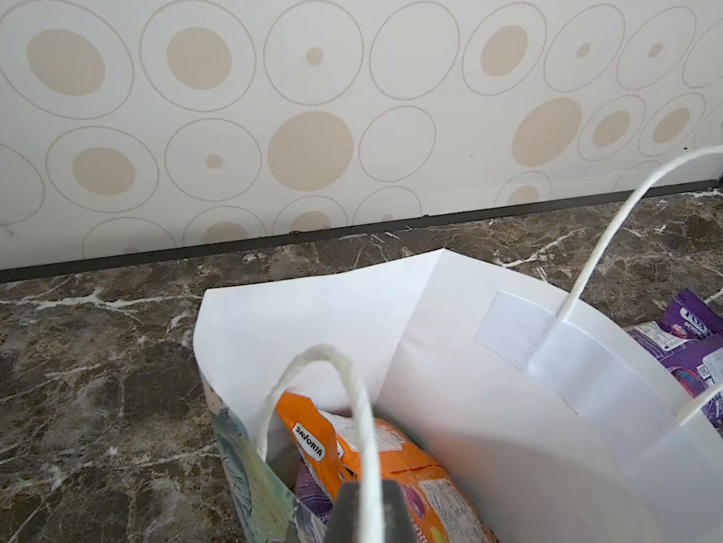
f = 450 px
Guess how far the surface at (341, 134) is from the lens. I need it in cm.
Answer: 53.1 centimeters
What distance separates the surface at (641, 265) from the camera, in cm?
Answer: 62.0 centimeters
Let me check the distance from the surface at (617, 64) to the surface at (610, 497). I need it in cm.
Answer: 53.4 centimeters
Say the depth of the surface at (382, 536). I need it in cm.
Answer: 7.9 centimeters
